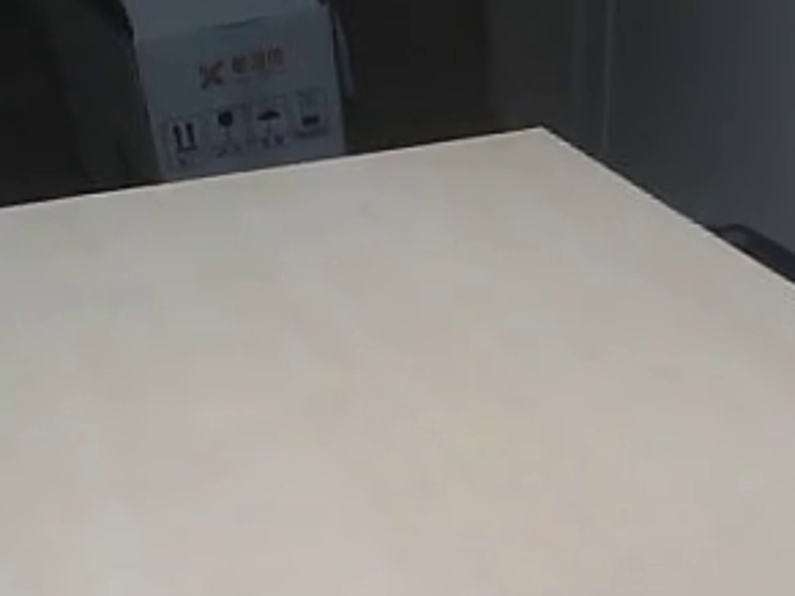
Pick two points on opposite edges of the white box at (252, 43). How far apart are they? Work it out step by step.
Actual size: about 20.7 cm
Edge pixels: (138, 65), (331, 29)
Apparent size = sqrt((331 - 138)^2 + (65 - 29)^2) = 196 px
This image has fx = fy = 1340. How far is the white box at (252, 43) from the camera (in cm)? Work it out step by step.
Depth = focal length * actual size / apparent size = 1340 * 20.7 / 196 = 141.5 cm
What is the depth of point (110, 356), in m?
0.516
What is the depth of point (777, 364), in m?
0.510
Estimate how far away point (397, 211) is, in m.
0.642
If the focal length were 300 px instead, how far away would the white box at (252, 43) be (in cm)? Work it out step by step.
Depth = focal length * actual size / apparent size = 300 * 20.7 / 196 = 31.7 cm
